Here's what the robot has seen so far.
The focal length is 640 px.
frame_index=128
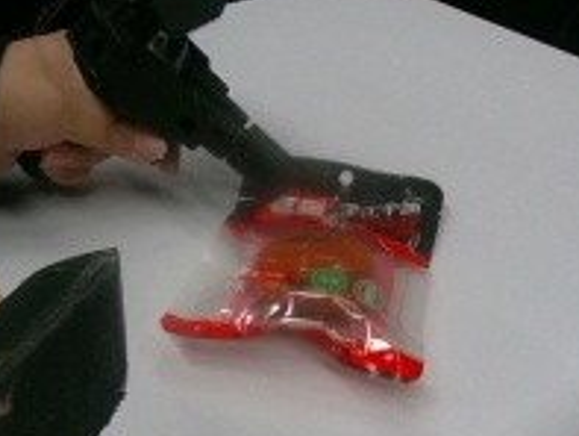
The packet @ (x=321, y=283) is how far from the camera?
30.2 cm.
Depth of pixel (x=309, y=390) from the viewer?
27.7 cm.
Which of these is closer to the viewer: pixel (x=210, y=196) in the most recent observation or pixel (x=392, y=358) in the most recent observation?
Pixel (x=392, y=358) in the most recent observation.
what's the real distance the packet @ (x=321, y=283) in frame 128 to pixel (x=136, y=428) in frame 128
10.5 cm.
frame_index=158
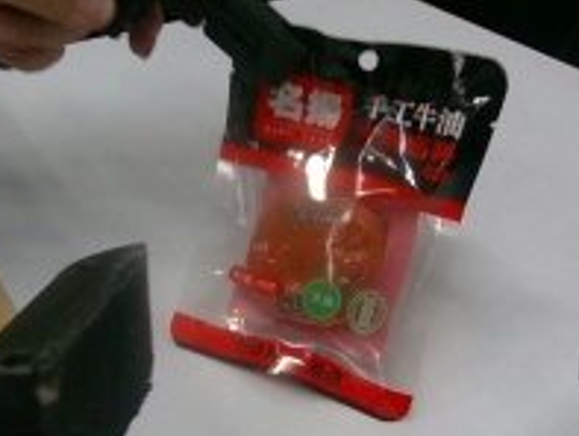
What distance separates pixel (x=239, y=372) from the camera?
29.1 cm.
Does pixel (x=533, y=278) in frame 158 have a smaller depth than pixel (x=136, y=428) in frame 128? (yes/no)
No.
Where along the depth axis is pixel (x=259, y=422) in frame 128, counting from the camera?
26.4 cm.
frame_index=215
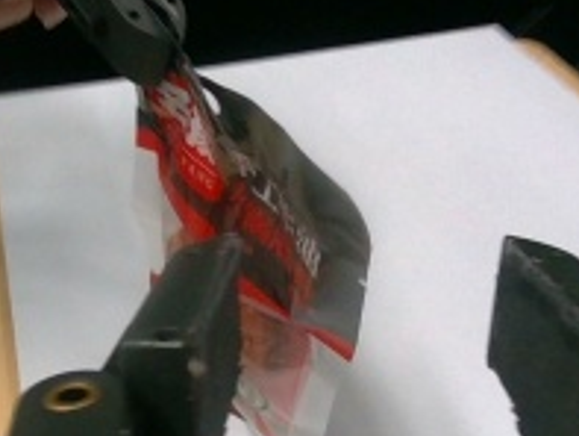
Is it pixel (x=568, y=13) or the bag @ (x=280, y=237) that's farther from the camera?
Pixel (x=568, y=13).
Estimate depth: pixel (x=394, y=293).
40.4 cm.
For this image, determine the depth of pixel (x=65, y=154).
49.4 cm.
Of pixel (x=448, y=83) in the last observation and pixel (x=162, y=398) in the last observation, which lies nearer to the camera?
Pixel (x=162, y=398) in the last observation.
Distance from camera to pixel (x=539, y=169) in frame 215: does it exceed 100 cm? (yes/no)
No.
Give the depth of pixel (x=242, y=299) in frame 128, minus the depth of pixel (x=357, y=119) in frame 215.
-24.1 cm.
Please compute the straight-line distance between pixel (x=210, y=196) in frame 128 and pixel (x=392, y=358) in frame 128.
16.8 cm.
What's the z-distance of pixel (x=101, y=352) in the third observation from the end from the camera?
8.5 cm.
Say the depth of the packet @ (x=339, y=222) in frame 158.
28.6 cm.
